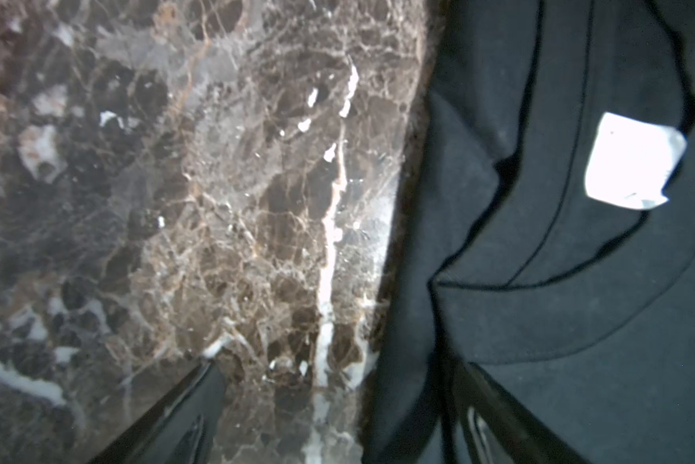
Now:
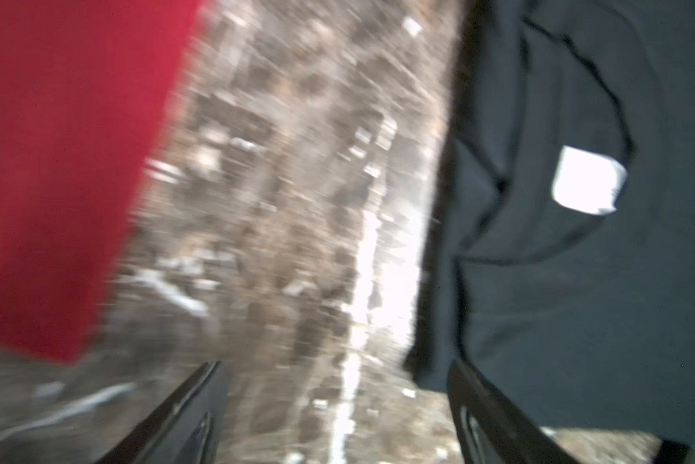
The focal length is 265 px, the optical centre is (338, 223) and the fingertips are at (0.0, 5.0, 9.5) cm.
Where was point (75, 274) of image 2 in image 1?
out of view
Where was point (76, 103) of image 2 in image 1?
out of view
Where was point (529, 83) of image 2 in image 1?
[547, 5]
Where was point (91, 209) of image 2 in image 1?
out of view
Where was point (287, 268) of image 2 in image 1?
[196, 315]
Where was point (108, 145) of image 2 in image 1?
out of view
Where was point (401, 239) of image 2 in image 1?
[379, 258]
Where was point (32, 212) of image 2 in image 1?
out of view
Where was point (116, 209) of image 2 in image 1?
out of view
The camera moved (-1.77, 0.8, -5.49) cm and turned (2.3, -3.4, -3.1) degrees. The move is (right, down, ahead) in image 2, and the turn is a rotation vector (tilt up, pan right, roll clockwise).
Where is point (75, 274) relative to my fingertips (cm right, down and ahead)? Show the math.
Same point in image 1: out of view, so can't triangulate
Depth ≈ 13.1 cm
Right of the camera ≈ -13.0 cm
Down from the camera ≈ 2.3 cm
Offset = (right, down, depth) − fingertips = (-13.0, 2.3, 13.1) − (0.0, 5.0, 9.5) = (-13.0, -2.7, 3.6) cm
If I closed now, would that point be between the fingertips? no
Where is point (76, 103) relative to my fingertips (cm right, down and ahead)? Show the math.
Same point in image 1: out of view, so can't triangulate
Depth ≈ 13.1 cm
Right of the camera ≈ -13.0 cm
Down from the camera ≈ -5.6 cm
Offset = (right, down, depth) − fingertips = (-13.0, -5.6, 13.1) − (0.0, 5.0, 9.5) = (-13.0, -10.6, 3.6) cm
If I closed now, would that point be between the fingertips? no
